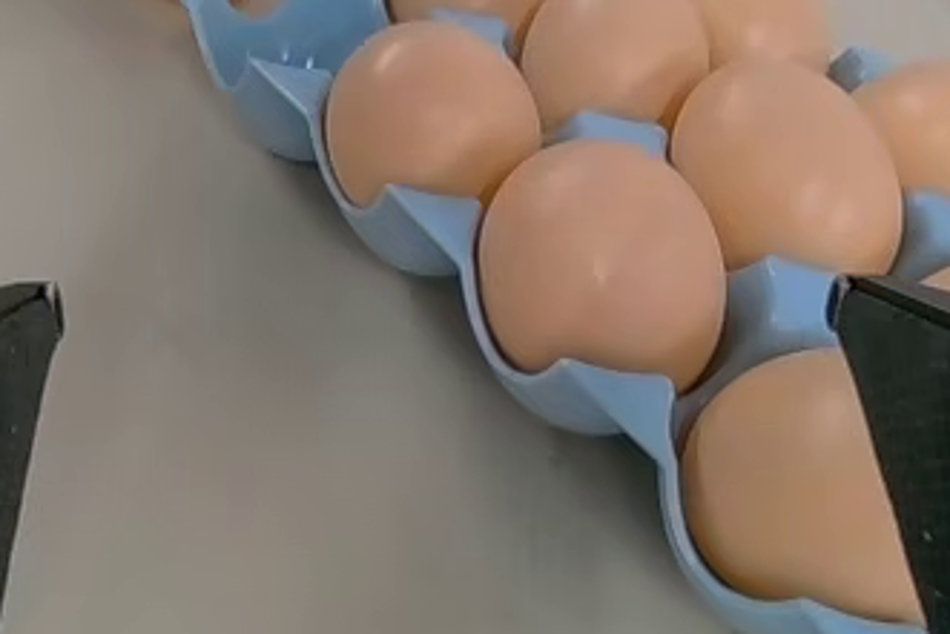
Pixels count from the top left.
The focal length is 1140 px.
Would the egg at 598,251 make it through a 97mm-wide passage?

Yes

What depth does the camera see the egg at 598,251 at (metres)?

About 0.19m

